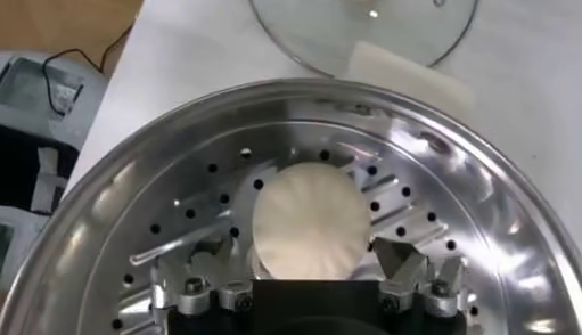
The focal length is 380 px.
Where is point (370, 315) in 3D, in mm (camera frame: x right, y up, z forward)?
(31, -57, 149)

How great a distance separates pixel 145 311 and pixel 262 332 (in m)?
0.137

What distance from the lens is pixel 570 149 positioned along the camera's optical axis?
1.434 ft

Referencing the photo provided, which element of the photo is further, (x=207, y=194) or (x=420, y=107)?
(x=207, y=194)

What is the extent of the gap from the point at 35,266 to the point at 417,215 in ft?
0.721

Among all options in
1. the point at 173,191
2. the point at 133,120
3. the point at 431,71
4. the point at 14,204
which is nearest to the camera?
the point at 431,71

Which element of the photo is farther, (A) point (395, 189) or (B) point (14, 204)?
(B) point (14, 204)

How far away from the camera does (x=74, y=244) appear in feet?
0.646

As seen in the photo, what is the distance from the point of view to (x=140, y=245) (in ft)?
0.797

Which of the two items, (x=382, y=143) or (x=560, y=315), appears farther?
(x=382, y=143)

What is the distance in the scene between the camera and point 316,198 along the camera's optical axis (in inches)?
8.97

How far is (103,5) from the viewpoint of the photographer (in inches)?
45.71

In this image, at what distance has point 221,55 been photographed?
416 millimetres

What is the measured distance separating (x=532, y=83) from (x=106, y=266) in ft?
1.563

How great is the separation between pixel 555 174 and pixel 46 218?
959 millimetres

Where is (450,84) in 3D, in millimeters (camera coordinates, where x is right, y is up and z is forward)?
(95, 49, 225)

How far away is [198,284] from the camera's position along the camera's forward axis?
0.153 metres

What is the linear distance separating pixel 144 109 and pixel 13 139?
1.806 feet

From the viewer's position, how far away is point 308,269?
216 mm

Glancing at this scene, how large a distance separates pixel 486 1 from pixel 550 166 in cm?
20.8

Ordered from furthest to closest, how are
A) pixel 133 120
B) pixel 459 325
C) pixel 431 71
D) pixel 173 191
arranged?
pixel 133 120, pixel 173 191, pixel 431 71, pixel 459 325

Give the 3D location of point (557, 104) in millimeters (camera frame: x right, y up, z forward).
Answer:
(313, 74, 442)

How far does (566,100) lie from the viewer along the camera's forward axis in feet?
1.454
